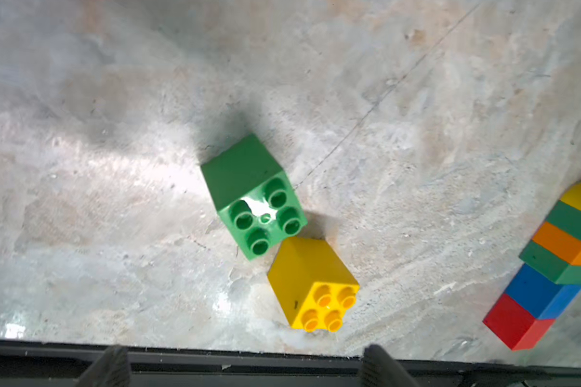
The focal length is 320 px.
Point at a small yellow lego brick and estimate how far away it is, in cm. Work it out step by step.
Location: (312, 282)
Opposite edges: (278, 300), (346, 268)
Span in the image = sqrt((346 - 278)^2 + (300 - 268)^2) = 75 px
Actual span: about 4.2 cm
Distance = focal length * actual span / span in the image = 320 * 4.2 / 75 = 17.9 cm
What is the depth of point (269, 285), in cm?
21.2
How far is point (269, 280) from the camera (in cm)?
20.5
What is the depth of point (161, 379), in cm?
21.7
